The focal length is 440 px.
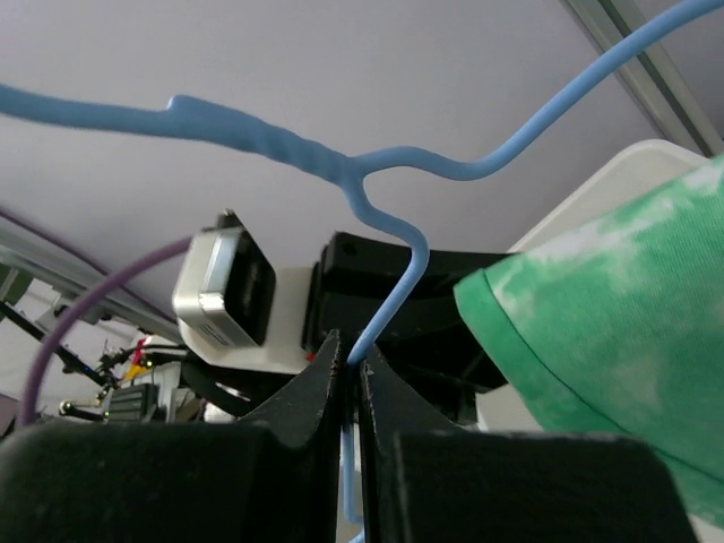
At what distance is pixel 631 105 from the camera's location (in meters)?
0.589

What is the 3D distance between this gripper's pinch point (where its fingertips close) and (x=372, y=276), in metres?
0.061

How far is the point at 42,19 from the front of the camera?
476mm

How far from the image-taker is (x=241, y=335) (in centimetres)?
18.4

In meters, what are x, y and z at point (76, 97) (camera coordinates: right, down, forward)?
(-0.343, -0.213, 0.527)

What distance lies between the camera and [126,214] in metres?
0.627

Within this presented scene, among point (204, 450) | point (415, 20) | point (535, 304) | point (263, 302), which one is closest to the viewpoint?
point (204, 450)

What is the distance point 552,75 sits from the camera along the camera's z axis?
1.835ft

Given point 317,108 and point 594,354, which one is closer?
point 594,354

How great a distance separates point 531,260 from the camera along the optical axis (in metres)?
0.163

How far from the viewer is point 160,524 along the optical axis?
1.14 inches

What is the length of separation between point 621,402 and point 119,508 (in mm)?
154

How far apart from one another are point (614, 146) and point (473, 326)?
1.920 feet

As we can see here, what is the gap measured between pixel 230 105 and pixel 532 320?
50.1cm

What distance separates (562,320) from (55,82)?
614mm

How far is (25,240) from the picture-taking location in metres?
0.634

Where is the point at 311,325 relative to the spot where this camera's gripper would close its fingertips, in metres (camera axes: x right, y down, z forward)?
(-0.019, 0.002, 0.049)

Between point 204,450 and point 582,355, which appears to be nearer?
point 204,450

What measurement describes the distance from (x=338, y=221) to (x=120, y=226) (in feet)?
1.039

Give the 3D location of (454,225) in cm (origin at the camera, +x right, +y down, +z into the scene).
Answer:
(14.2, -7.7, 68.4)

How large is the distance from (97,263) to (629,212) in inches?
28.60

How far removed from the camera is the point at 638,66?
0.453 m

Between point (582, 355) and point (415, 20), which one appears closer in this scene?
point (582, 355)

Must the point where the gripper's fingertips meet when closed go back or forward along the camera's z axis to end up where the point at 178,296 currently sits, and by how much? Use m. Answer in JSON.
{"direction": "forward", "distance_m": 0.023}

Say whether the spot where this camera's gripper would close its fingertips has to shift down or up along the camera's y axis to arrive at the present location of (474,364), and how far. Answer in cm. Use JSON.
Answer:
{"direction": "down", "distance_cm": 2.3}

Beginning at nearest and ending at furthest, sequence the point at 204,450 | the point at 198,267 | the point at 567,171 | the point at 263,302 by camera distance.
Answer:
the point at 204,450, the point at 198,267, the point at 263,302, the point at 567,171

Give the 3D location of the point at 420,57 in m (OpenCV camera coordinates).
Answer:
(0.071, -0.264, 0.534)
